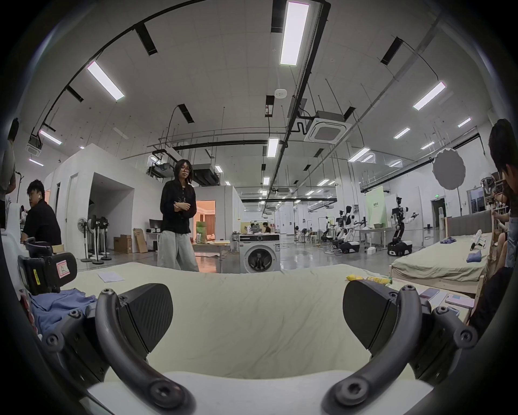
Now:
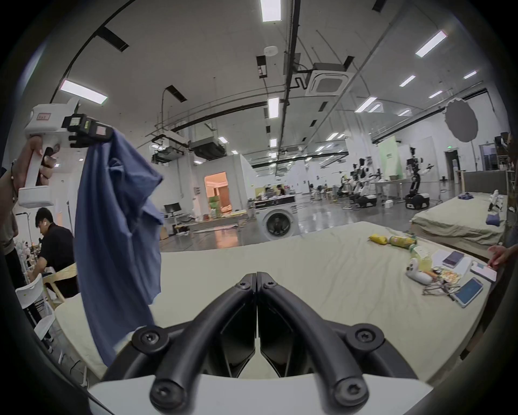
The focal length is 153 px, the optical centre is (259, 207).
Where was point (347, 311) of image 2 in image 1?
[320, 336]
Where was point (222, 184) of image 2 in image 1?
[210, 212]
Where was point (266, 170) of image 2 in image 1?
[255, 206]
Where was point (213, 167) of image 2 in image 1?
[204, 193]
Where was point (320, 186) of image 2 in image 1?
[305, 229]
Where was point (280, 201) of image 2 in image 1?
[265, 237]
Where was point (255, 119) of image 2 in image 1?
[253, 155]
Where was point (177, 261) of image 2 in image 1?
[156, 275]
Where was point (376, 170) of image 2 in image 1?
[362, 218]
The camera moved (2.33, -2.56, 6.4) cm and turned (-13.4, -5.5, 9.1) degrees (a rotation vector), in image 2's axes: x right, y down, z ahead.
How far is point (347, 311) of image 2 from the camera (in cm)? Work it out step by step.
In image 1: (320, 336)
Lens distortion: too large to triangulate
Depth: about 32.7 cm
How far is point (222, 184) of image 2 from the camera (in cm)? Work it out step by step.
In image 1: (210, 212)
Lens distortion: small
Corrected for the turn = (210, 212) rotated by (13.4, 5.5, -9.1) degrees = (224, 183)
Shift in x = 224 - 222 = 2 px, too small to triangulate
Depth: about 745.8 cm
